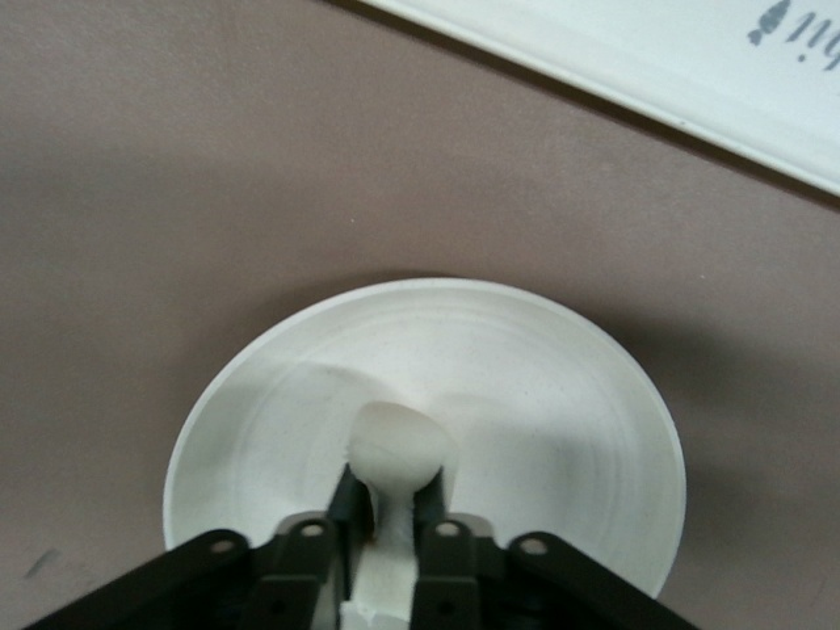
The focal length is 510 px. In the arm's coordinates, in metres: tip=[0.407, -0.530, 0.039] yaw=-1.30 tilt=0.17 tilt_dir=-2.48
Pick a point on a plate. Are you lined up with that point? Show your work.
Plate: pixel (558, 423)
Going straight down, the gripper lands at: (392, 512)
Error right in the image ≈ 0.065 m
Error up in the image ≈ 0.013 m
Image right, in the arm's axes = (cos(yaw), sin(yaw)) = (cos(-1.30), sin(-1.30)) = (0.267, -0.964)
Image up, in the arm's axes = (-sin(yaw), cos(yaw)) = (0.964, 0.267)
Move = error right × image right + error up × image up = 0.065 × (0.267, -0.964) + 0.013 × (0.964, 0.267) = (0.030, -0.059) m
New position = tip + move = (0.407, -0.530) + (0.030, -0.059) = (0.437, -0.589) m
Length of the move = √(0.030² + (-0.059)²) = 0.066 m
Lined up (within 0.02 m)? 0.066 ≥ 0.02, so no
